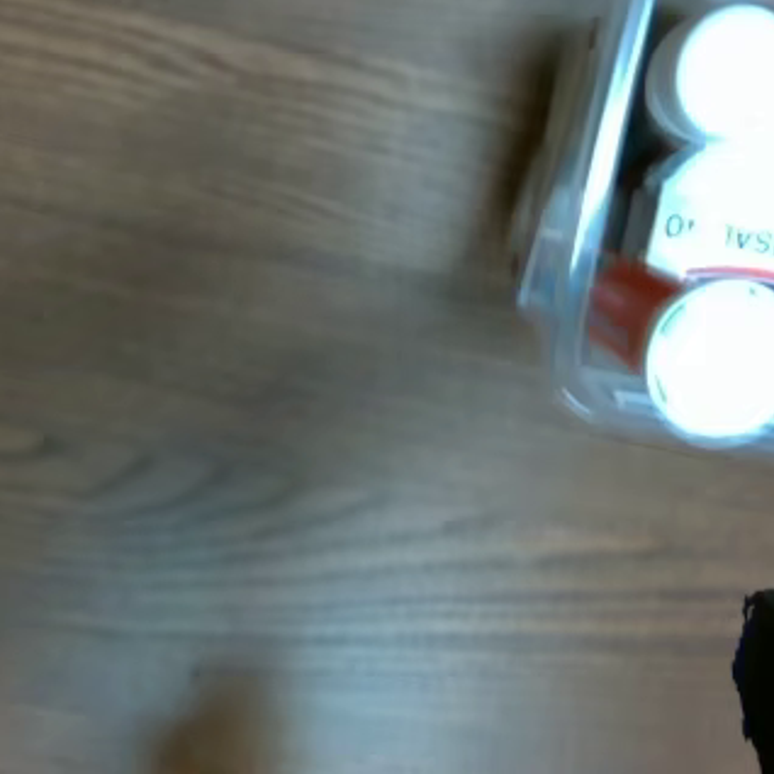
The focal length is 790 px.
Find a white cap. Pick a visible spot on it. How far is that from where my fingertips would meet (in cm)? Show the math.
Where the fingertips would meet: at (350, 618), depth ≈ 9.5 cm
White cap: at (726, 344), depth ≈ 16.4 cm
Forward = object depth - fingertip depth = 16.4 - 9.5 = 6.9 cm
Right of the fingertips ≈ 7.7 cm
Down from the fingertips ≈ -3.2 cm
Total distance = sqrt(forward^2 + right^2 + down^2) = sqrt(6.9^2 + 7.7^2 + (-3.2)^2) = 10.8 cm
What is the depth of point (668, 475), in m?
0.32
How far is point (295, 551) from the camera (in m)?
0.32
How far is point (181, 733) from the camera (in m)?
0.34
